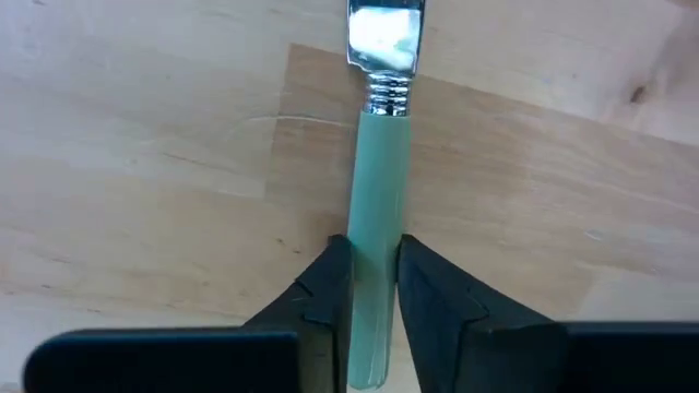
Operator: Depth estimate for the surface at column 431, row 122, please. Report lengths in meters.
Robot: 0.085 m
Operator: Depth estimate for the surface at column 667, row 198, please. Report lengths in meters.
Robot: 0.098 m
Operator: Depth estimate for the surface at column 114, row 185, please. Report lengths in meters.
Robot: 0.084 m
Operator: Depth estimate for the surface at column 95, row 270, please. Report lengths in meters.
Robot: 0.092 m
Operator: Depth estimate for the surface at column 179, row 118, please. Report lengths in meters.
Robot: 0.079 m
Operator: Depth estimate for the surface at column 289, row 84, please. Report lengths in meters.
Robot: 0.078 m
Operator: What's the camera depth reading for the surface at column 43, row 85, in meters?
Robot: 0.074 m
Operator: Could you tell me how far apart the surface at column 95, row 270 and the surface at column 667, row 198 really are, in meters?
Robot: 0.156 m
